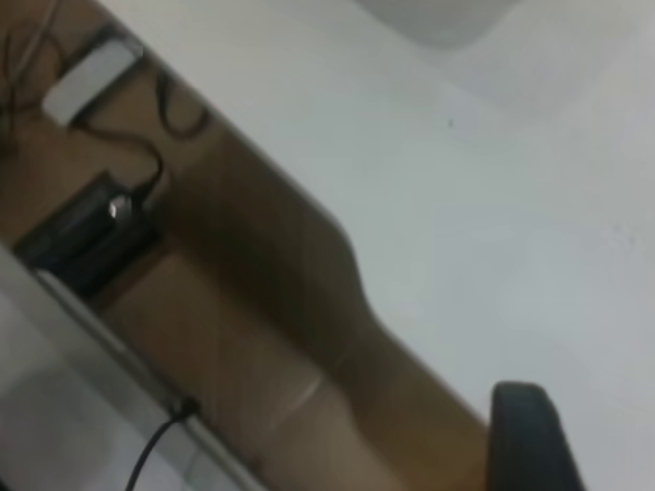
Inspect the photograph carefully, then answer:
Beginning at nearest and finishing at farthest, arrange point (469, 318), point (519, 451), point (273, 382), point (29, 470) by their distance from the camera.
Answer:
point (519, 451) → point (469, 318) → point (29, 470) → point (273, 382)

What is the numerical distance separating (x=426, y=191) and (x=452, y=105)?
2.12 inches

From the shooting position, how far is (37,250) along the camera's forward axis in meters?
1.445

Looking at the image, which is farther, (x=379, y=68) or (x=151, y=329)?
(x=151, y=329)

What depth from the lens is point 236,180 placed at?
154.5 cm

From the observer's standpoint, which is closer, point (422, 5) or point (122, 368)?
point (422, 5)

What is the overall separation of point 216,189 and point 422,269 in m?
1.154

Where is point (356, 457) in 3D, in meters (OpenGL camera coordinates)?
(0.051, -0.367, -1.380)

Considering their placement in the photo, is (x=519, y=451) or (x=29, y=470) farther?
(x=29, y=470)

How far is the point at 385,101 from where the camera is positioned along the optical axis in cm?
45.2

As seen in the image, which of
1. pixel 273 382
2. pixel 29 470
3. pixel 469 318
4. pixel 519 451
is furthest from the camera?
pixel 273 382

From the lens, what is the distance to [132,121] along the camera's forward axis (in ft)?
5.269

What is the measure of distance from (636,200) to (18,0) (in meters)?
1.578

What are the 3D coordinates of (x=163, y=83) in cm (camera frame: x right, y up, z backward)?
(-32.9, 32.6, -160.6)

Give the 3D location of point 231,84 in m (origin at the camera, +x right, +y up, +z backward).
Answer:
(-0.055, 0.092, -0.458)

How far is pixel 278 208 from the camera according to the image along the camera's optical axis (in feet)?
4.980

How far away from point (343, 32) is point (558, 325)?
8.10 inches

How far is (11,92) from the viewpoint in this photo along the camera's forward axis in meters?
1.641

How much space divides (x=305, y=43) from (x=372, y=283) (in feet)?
0.483

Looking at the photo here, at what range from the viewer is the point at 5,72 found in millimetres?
1654

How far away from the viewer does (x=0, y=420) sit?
706 mm

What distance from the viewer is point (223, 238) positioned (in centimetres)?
151.1

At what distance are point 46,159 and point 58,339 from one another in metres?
0.951
